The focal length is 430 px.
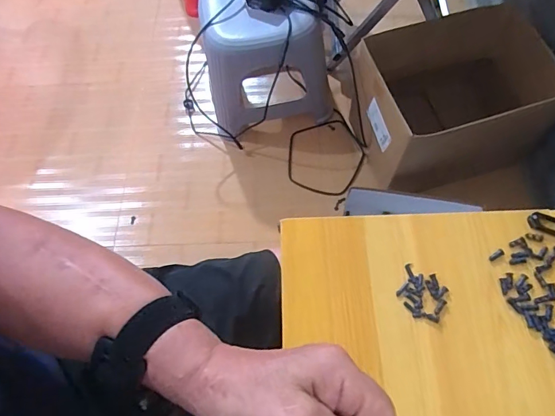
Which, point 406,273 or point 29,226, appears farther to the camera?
point 406,273

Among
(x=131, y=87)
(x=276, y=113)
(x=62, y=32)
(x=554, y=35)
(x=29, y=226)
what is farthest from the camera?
(x=62, y=32)

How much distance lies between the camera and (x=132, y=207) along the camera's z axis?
3.600ft

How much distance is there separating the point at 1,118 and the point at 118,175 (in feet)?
1.602

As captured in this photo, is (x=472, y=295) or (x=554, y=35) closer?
(x=472, y=295)

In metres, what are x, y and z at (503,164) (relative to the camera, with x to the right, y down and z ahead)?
(0.546, -0.107, 1.014)

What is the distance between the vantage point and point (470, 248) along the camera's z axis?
454mm

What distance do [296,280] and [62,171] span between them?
37.52 inches

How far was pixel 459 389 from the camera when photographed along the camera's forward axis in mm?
407

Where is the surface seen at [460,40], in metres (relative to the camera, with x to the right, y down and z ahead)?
(0.415, -0.380, 0.929)

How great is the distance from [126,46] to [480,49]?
105.7 cm

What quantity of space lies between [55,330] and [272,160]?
0.871 m

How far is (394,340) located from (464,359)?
0.215 feet

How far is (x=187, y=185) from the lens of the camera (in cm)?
111.0

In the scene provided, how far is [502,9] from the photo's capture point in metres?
0.882

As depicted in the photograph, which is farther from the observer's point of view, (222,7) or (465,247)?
(222,7)

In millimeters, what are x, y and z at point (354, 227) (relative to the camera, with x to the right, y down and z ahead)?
(86, 20, 474)

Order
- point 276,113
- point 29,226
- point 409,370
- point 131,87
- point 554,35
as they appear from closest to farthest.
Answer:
point 29,226 → point 409,370 → point 554,35 → point 276,113 → point 131,87

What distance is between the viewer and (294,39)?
90.0cm

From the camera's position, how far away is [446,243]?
45.8 cm

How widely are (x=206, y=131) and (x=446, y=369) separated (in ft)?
2.975

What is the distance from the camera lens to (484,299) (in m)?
0.434

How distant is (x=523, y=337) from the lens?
0.419m
